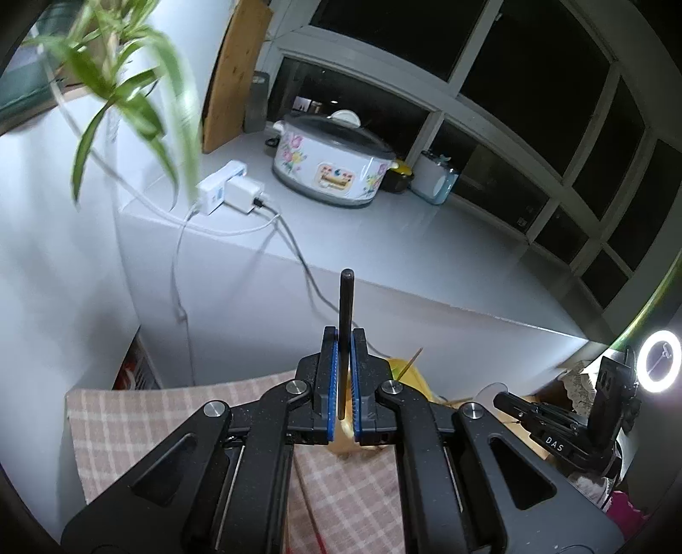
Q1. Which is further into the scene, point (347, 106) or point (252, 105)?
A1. Point (347, 106)

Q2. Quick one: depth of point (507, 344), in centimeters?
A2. 55.2 centimeters

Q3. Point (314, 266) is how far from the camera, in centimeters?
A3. 38.2 centimeters

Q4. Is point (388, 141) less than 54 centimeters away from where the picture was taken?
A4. No

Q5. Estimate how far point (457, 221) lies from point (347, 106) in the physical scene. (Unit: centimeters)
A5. 59.9 centimeters

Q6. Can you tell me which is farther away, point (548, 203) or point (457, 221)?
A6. Point (548, 203)

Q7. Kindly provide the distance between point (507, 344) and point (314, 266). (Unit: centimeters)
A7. 53.2 centimeters

